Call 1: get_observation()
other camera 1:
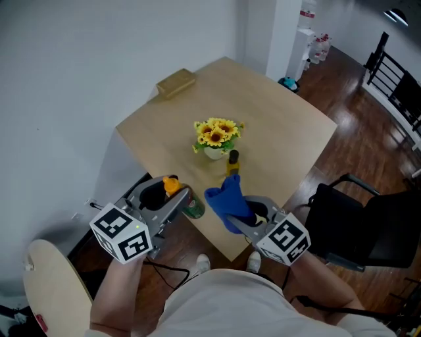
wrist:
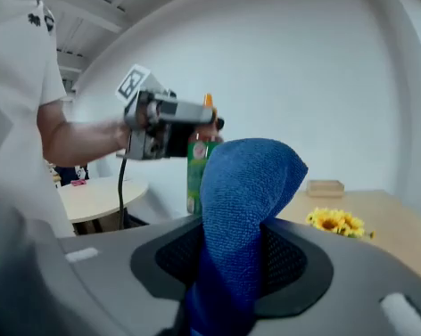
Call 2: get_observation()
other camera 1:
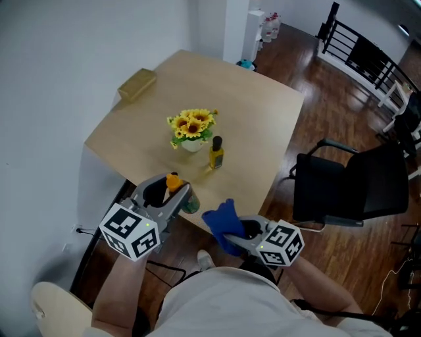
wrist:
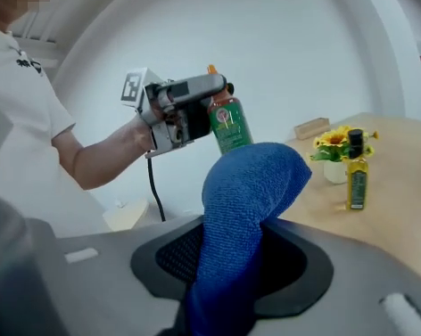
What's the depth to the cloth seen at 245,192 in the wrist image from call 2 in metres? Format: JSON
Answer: {"value_m": 0.091}
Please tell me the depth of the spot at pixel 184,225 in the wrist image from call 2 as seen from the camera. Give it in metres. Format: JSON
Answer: {"value_m": 0.088}
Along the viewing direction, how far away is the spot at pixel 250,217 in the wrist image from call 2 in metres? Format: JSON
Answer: {"value_m": 0.085}
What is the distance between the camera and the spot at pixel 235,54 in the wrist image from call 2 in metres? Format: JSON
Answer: {"value_m": 0.700}
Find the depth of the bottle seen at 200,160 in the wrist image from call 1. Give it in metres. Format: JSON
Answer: {"value_m": 0.177}
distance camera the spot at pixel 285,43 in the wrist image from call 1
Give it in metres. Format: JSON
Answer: {"value_m": 0.603}
